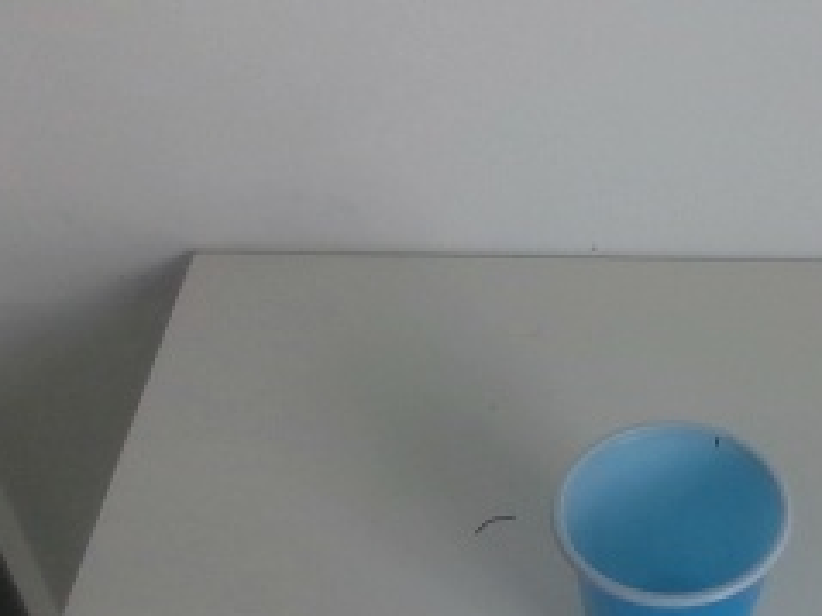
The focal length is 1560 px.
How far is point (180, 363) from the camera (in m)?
0.632
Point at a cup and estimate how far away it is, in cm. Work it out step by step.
Location: (672, 517)
Edge pixels: (582, 594), (789, 529)
Span in pixels = sqrt((789 - 582)**2 + (594 - 529)**2) = 217 px
True span ~ 6.4 cm
Distance from the camera = focal length * true span / span in pixels = 1560 * 6.4 / 217 = 46.0 cm
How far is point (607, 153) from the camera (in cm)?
64.3
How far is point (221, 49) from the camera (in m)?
0.615
